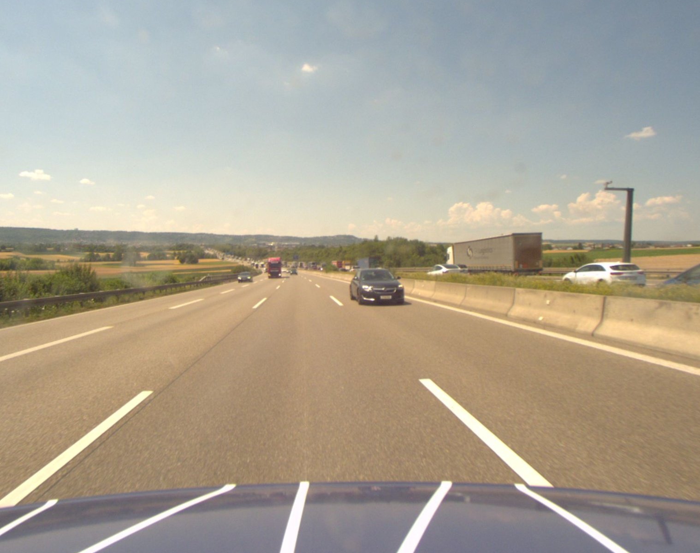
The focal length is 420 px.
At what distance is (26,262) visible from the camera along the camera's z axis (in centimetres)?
2014

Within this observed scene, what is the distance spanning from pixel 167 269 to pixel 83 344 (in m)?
36.3

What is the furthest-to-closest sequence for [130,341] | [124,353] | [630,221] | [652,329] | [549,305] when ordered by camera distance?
1. [630,221]
2. [549,305]
3. [130,341]
4. [124,353]
5. [652,329]

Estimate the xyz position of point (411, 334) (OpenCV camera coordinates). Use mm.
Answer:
(1399, 1378, 10293)

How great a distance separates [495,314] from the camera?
42.9 feet

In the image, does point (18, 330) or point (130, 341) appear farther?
point (18, 330)

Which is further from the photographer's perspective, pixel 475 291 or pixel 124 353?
pixel 475 291

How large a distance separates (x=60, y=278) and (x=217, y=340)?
18978mm

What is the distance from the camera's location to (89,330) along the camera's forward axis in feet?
39.8

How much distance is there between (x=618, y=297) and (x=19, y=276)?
24.5 metres

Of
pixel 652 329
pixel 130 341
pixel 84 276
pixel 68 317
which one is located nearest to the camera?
pixel 652 329

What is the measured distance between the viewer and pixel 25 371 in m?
6.90

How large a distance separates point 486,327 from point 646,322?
3.72 m

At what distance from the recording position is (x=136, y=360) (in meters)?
7.80

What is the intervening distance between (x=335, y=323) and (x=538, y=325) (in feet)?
17.1

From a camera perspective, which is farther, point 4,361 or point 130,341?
point 130,341

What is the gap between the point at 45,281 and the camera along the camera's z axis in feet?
69.3

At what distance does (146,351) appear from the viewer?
28.6 feet

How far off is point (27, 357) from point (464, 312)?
488 inches

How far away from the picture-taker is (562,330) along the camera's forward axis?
9852mm

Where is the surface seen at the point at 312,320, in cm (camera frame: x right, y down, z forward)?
(-124, 138, 1303)

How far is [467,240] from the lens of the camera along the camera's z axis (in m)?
47.0

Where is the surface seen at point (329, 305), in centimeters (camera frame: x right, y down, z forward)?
(-102, 125, 1811)
